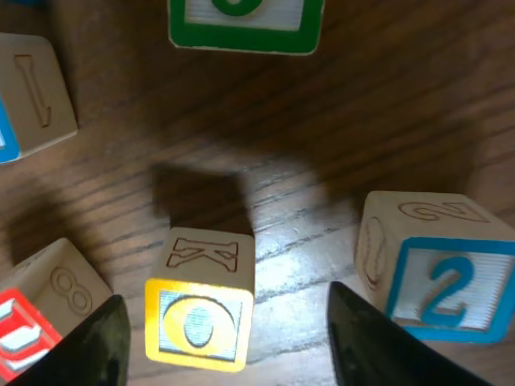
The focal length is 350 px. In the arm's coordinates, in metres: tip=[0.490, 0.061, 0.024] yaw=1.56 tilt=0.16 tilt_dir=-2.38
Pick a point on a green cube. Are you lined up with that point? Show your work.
Green cube: at (260, 26)
Spot straight below the gripper: (216, 318)
Gap right in the image ≈ 0.009 m
Gap up in the image ≈ 0.072 m
Image right, in the arm's axes = (cos(yaw), sin(yaw)) = (cos(1.56), sin(1.56)) = (0.011, 1.000)
Image up, in the arm's axes = (-sin(yaw), cos(yaw)) = (-1.000, 0.011)
Move = gap right × image right + gap up × image up = 0.009 × (0.011, 1.000) + 0.072 × (-1.000, 0.011) = (-0.072, 0.010) m
Target = tip + move = (0.490, 0.061) + (-0.072, 0.010) = (0.418, 0.071) m
Length of the move = √((-0.072)² + 0.010²) = 0.073 m
Lined up (within 0.02 m)? 0.073 ≥ 0.02, so no
